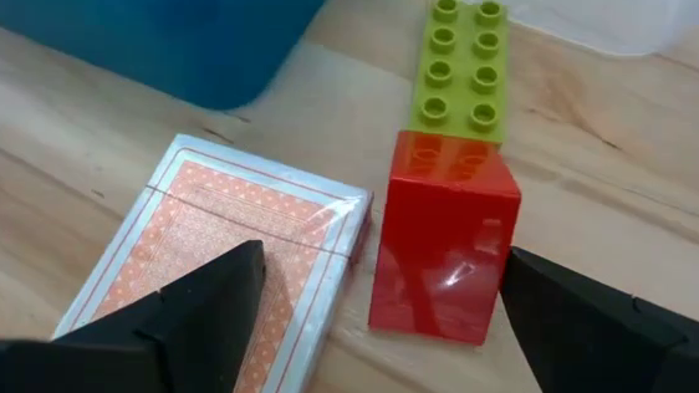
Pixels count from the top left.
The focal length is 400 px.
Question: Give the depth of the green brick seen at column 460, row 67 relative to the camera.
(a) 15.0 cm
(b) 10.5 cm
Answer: a

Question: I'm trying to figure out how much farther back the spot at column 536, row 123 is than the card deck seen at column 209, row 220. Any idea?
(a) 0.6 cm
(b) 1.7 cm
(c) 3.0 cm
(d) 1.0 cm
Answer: c

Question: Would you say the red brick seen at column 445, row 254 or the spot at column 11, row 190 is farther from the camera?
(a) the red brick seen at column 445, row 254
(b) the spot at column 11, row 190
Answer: b

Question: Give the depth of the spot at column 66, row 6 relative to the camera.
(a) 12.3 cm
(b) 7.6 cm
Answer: a

